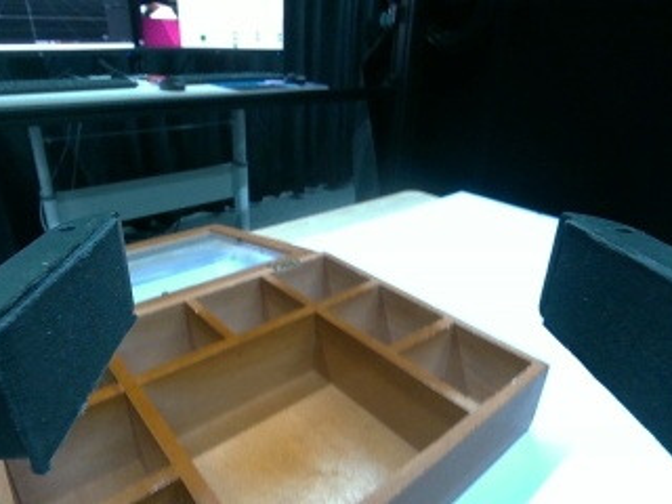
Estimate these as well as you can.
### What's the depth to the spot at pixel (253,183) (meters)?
about 2.554 meters

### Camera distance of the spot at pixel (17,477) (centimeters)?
about 20.1 centimeters

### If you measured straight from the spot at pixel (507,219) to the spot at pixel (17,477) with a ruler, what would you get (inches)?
about 23.7 inches

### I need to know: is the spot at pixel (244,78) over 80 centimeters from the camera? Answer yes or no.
yes

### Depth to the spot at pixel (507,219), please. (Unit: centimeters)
about 64.1 centimeters

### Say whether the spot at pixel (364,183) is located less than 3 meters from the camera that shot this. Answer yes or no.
yes

